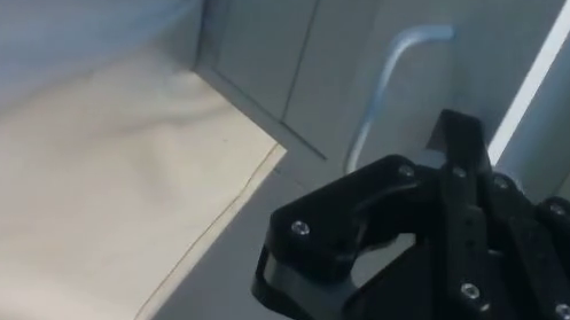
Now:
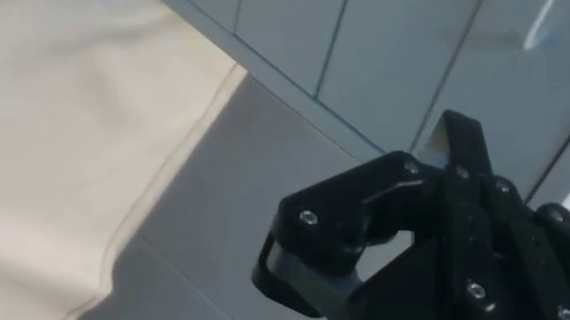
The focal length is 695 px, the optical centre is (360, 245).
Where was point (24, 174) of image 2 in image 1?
[71, 243]
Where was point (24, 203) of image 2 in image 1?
[67, 270]
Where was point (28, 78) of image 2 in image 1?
[87, 154]
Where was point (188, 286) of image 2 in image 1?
out of view
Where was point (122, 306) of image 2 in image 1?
out of view
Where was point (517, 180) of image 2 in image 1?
hidden
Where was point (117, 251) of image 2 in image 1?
out of view
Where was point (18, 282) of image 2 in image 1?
out of view
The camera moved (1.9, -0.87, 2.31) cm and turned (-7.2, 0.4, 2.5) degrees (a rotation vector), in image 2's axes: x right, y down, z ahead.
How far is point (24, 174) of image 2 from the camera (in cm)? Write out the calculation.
Match in image 1: (71, 243)
Lens distortion: small
Without the rotation = (71, 243) rotated by (7.2, -0.4, -2.5) degrees = (61, 168)
Disparity in x = 61 - 24 = 37 px
Pixels from centre = 61 - 360 = -299 px
Depth = (focal length * move right - pixels from centre * move ahead) / disparity = (695 * 1.9 - (-299) * 2.31) / 37 = (1320.5 - (-690.69)) / 37 = 2011.19 / 37 = 54.4 cm
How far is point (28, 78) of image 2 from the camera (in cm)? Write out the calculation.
Match in image 1: (87, 154)
Lens distortion: small
Without the rotation = (87, 154) rotated by (7.2, -0.4, -2.5) degrees = (69, 75)
Disparity in x = 69 - 28 = 41 px
Pixels from centre = 69 - 360 = -291 px
Depth = (focal length * move right - pixels from centre * move ahead) / disparity = (695 * 1.9 - (-291) * 2.31) / 41 = (1320.5 - (-672.21)) / 41 = 1992.71 / 41 = 48.6 cm
